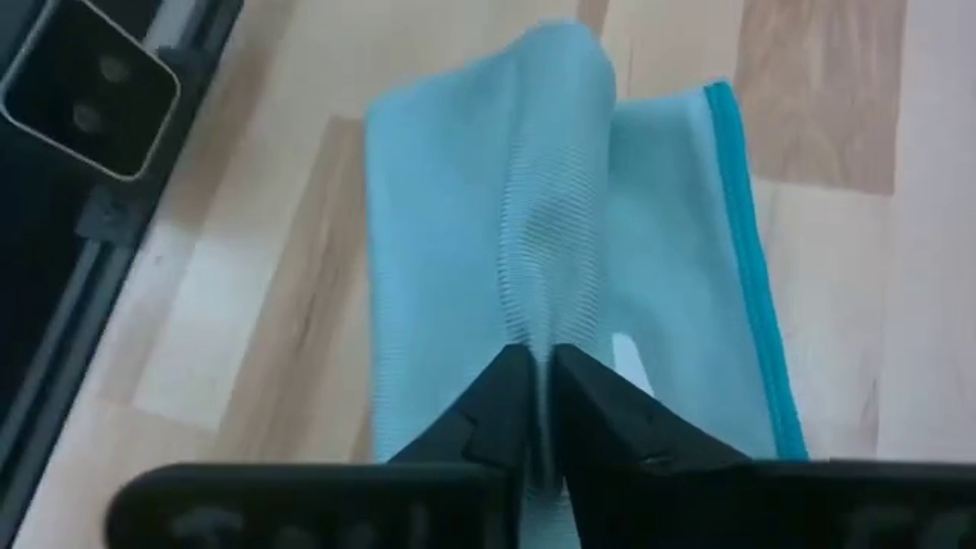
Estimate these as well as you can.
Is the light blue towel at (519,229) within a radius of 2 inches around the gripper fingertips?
yes

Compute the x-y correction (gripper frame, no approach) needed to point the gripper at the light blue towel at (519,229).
left 0.1 inches; up 1.0 inches

